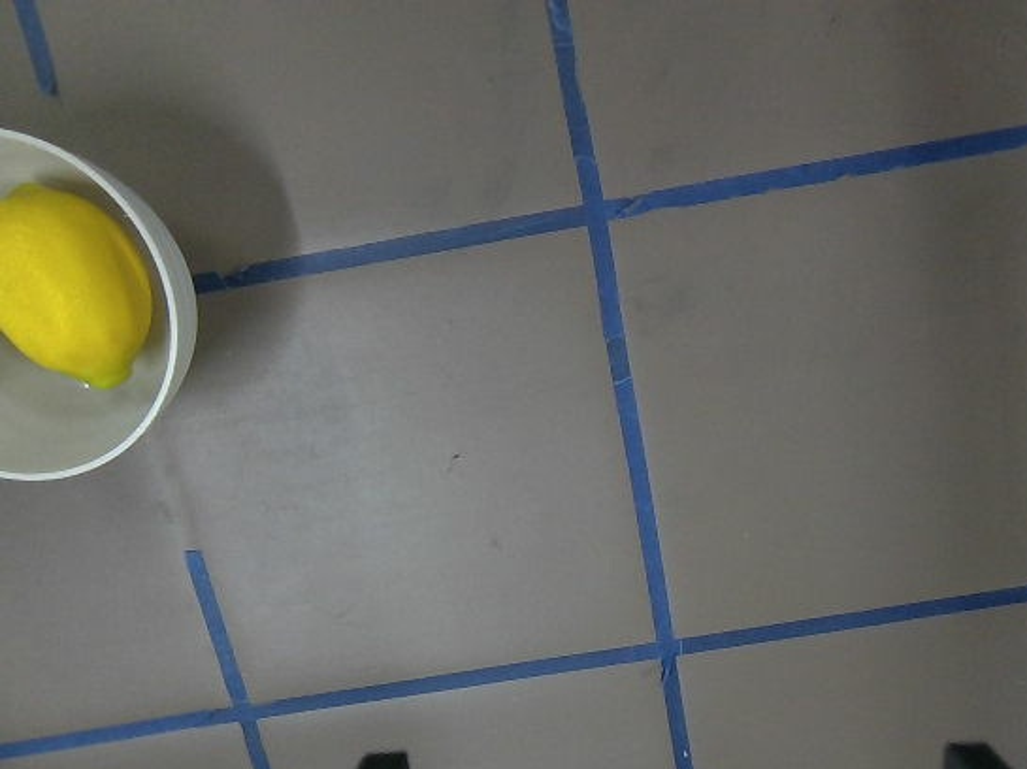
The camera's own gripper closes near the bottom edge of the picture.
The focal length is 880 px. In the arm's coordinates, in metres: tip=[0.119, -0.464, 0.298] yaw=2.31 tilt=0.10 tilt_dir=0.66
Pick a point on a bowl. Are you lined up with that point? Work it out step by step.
Bowl: pixel (78, 438)
Where the gripper would land: (634, 441)
Offset right in the image ≈ -0.271 m
Offset up in the image ≈ 0.014 m
Image right, in the arm's axes = (cos(yaw), sin(yaw)) = (cos(2.31), sin(2.31)) = (-0.674, 0.739)
Image up, in the arm's axes = (-sin(yaw), cos(yaw)) = (-0.739, -0.674)
Move = offset right × image right + offset up × image up = -0.271 × (-0.674, 0.739) + 0.014 × (-0.739, -0.674) = (0.172, -0.210) m
Goal = tip + move = (0.119, -0.464) + (0.172, -0.210) = (0.291, -0.674) m
Length of the move = √(0.172² + (-0.210)²) = 0.271 m
Lined up (within 0.02 m)? 0.271 ≥ 0.02, so no
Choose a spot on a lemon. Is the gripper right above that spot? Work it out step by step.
Lemon: pixel (74, 278)
Where the gripper would land: (634, 441)
Offset right in the image ≈ -0.245 m
Offset up in the image ≈ 0.091 m
Image right, in the arm's axes = (cos(yaw), sin(yaw)) = (cos(2.31), sin(2.31)) = (-0.674, 0.739)
Image up, in the arm's axes = (-sin(yaw), cos(yaw)) = (-0.739, -0.674)
Move = offset right × image right + offset up × image up = -0.245 × (-0.674, 0.739) + 0.091 × (-0.739, -0.674) = (0.098, -0.242) m
Goal = tip + move = (0.119, -0.464) + (0.098, -0.242) = (0.217, -0.706) m
Length of the move = √(0.098² + (-0.242)²) = 0.261 m
Lined up (within 0.02 m)? 0.261 ≥ 0.02, so no
